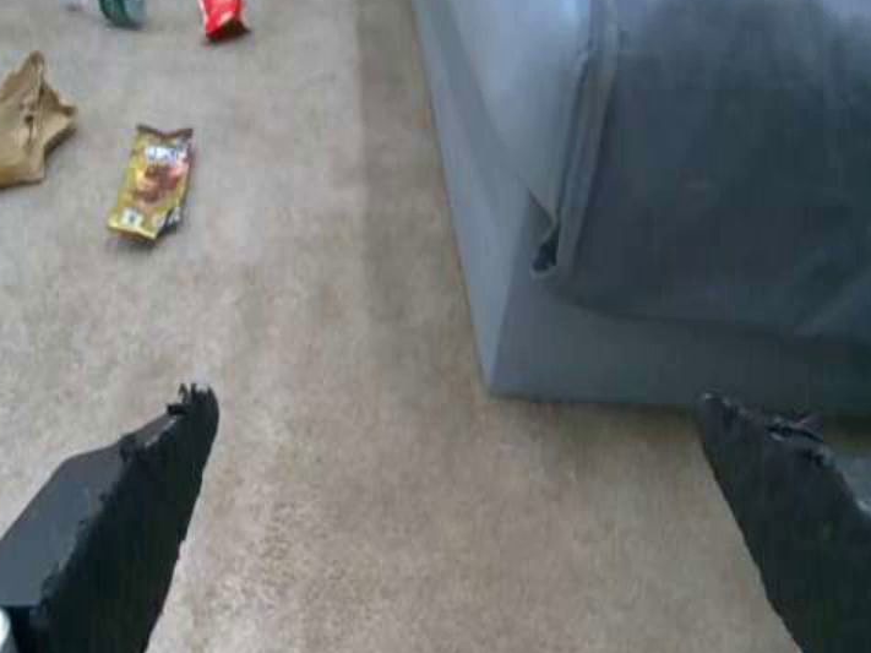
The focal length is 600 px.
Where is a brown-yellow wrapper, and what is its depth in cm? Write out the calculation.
Location: (151, 184)
Endpoints: (124, 172), (187, 192)
Apparent size = sqrt((187 - 124)**2 + (192 - 172)**2) = 66 px
Physical size ~ 8.6 cm
Depth = focal length * physical size / apparent size = 600 * 8.6 / 66 = 78.2 cm
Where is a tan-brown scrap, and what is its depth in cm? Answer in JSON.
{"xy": [15, 126], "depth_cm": 74.4}
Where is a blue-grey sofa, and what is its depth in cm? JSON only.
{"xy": [706, 180], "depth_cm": 42.4}
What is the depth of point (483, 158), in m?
0.604
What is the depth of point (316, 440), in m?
0.551
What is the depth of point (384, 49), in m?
1.146
